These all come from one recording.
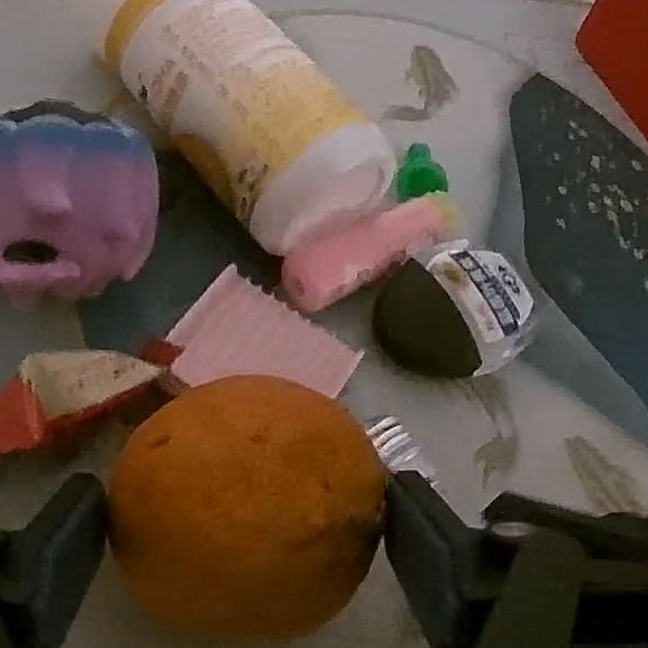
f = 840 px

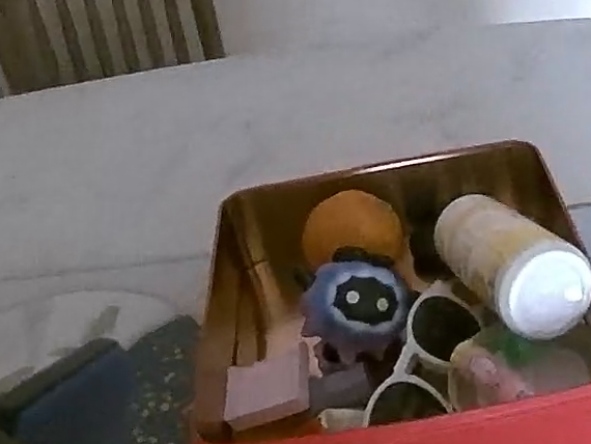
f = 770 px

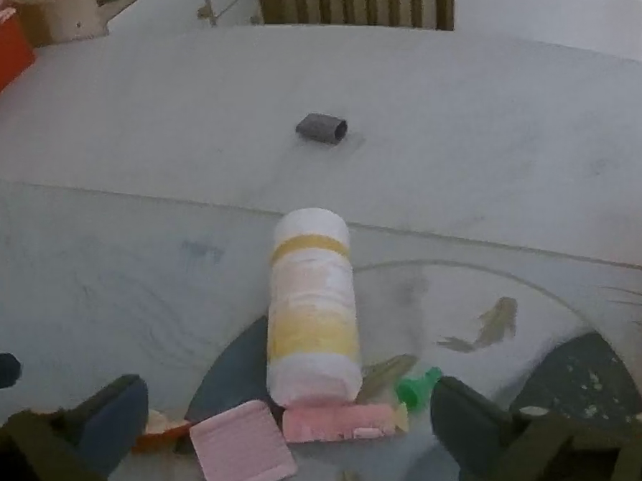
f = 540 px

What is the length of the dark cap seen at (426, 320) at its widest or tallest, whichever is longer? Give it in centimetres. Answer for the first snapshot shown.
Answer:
3.3 cm
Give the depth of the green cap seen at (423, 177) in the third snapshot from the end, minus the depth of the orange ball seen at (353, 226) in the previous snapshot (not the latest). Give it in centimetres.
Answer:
-15.0 cm
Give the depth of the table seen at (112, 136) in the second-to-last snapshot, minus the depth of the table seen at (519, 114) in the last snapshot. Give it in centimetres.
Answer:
25.0 cm
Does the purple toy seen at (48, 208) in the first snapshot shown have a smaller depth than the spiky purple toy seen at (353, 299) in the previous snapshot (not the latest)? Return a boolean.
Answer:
true
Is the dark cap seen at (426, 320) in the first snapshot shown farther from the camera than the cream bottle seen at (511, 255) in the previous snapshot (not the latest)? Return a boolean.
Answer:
false
